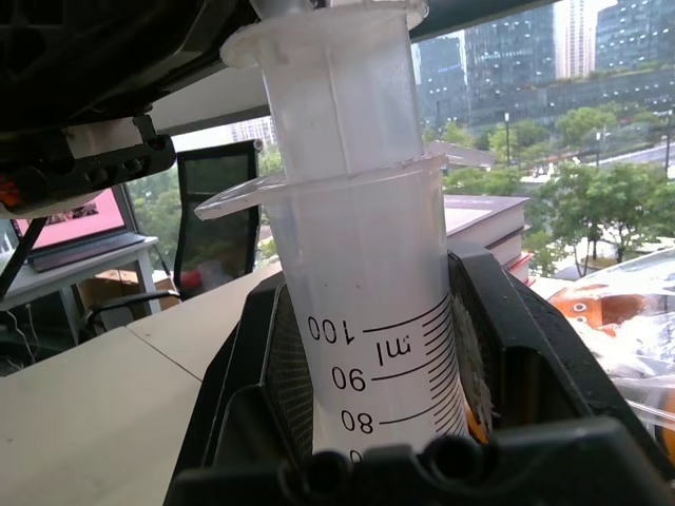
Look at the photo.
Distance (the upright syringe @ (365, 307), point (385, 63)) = 42 mm
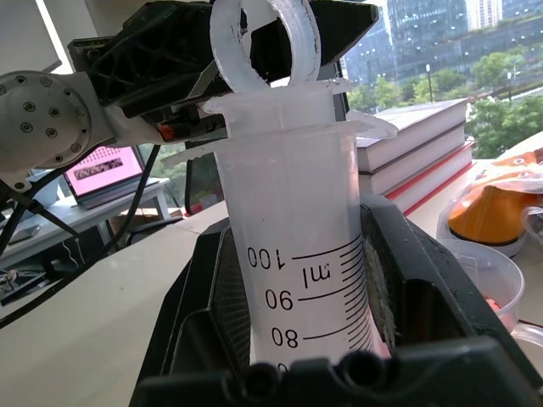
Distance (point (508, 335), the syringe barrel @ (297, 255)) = 42 mm
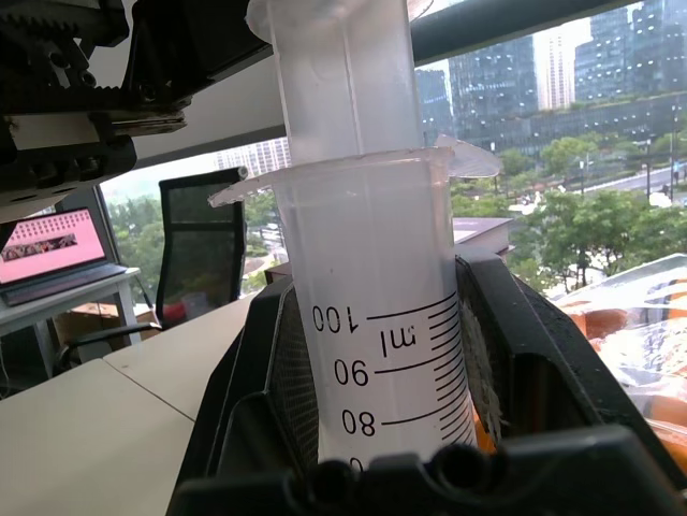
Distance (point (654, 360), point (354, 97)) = 211 mm
